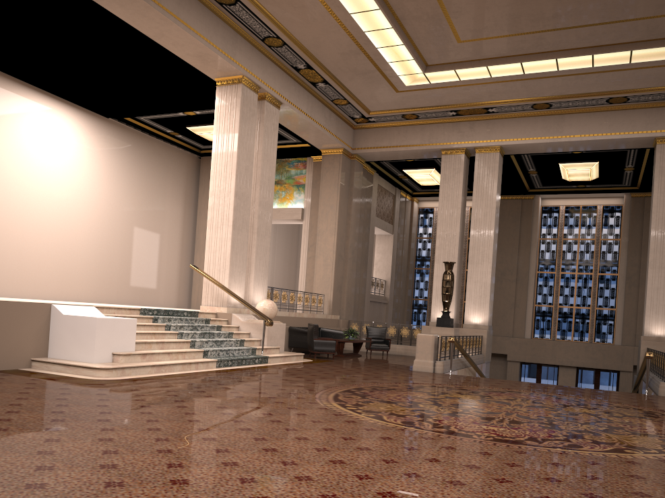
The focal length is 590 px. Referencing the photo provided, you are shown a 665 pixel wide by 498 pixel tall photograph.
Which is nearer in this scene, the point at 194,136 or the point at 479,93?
the point at 479,93

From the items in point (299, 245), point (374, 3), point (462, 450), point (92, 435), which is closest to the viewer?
point (92, 435)

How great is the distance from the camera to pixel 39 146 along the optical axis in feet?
51.3

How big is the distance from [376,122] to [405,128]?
3.11 ft

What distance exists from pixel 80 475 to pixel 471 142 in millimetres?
16240

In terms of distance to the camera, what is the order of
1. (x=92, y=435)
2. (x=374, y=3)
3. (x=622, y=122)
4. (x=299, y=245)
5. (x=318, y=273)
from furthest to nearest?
(x=299, y=245) → (x=318, y=273) → (x=622, y=122) → (x=374, y=3) → (x=92, y=435)

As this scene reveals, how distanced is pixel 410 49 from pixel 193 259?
10.9 meters

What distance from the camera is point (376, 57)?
14.8 meters

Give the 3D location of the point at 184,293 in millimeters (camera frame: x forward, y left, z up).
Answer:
(20852, 5192, -1579)

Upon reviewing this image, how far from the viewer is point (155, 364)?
351 inches

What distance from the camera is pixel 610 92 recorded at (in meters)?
15.8

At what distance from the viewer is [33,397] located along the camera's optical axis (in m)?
6.09

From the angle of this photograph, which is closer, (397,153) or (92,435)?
(92,435)

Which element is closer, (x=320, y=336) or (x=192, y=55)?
(x=192, y=55)

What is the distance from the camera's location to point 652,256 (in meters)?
15.7

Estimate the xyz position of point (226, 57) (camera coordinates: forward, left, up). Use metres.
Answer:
(13.21, 2.26, 4.06)

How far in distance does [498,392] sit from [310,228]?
11.4m

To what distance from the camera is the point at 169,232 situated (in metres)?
20.2

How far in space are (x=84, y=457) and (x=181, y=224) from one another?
57.0ft

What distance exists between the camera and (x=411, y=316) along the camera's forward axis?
84.6ft

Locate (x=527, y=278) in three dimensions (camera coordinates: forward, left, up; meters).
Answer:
(23.43, -7.69, -1.16)

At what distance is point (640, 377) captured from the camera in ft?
41.5

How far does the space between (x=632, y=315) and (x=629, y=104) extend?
8.84m
